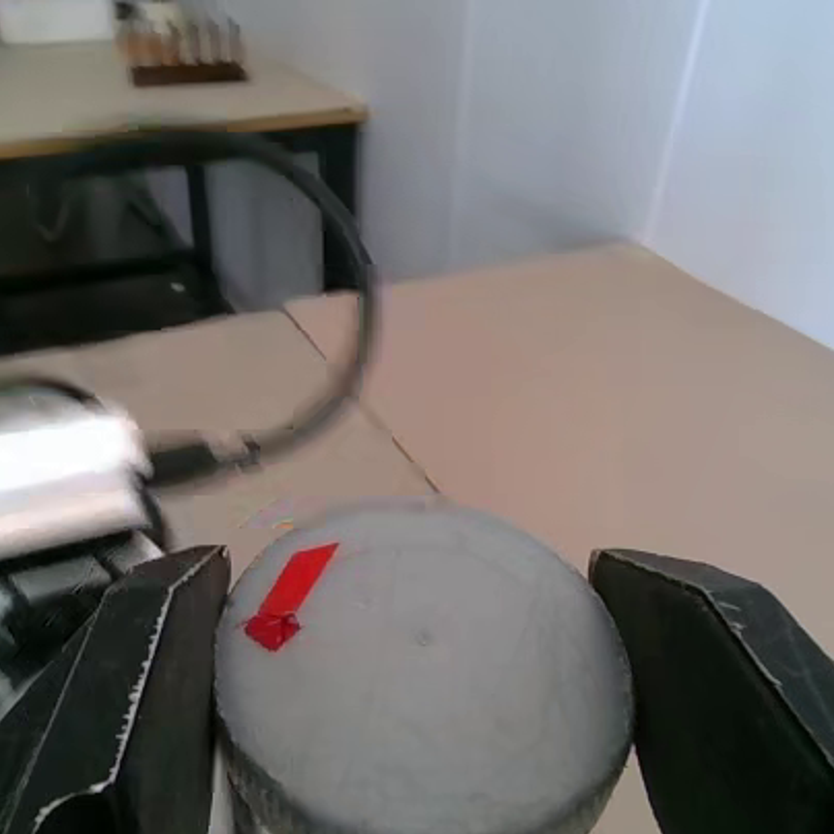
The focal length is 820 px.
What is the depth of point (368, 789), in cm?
7.6
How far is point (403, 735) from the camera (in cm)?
8.0
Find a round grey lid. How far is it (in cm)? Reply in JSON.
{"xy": [426, 723], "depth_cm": 8.0}
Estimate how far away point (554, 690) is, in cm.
8.4
